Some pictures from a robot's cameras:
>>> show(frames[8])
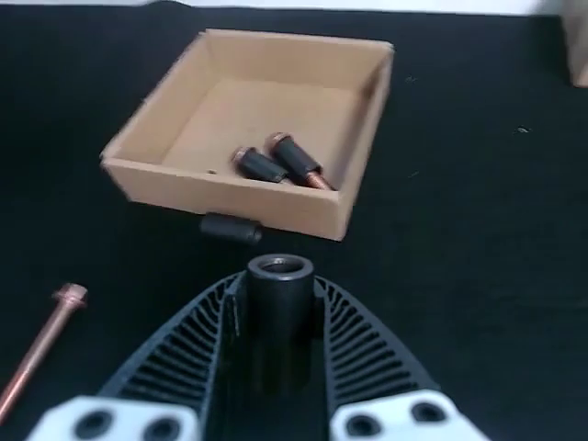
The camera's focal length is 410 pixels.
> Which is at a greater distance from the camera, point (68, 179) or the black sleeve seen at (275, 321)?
point (68, 179)
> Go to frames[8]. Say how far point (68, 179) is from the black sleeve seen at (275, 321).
27.6 cm
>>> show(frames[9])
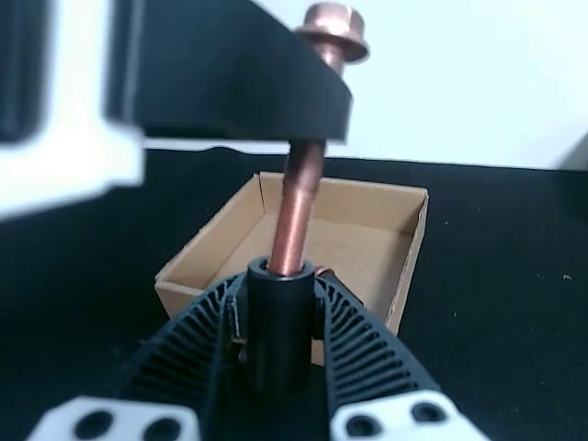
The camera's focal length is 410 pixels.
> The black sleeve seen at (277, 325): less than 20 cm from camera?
yes
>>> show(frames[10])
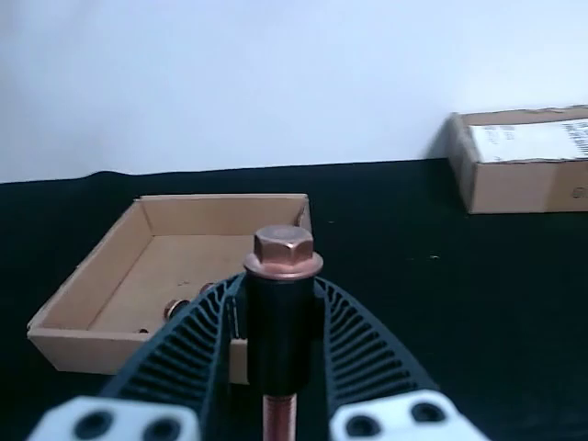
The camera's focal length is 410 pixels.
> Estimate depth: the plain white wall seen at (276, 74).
43.7 cm
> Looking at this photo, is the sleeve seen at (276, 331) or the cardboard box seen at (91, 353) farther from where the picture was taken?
the cardboard box
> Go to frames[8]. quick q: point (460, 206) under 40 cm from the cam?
yes
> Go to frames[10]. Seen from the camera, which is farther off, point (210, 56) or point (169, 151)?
point (169, 151)
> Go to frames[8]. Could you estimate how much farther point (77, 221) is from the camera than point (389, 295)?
6.2 cm
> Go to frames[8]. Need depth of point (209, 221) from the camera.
27.1 cm
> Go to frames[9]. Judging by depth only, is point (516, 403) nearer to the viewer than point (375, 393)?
no
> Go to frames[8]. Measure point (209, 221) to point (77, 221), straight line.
10.2 cm
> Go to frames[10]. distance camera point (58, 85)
47.6 cm
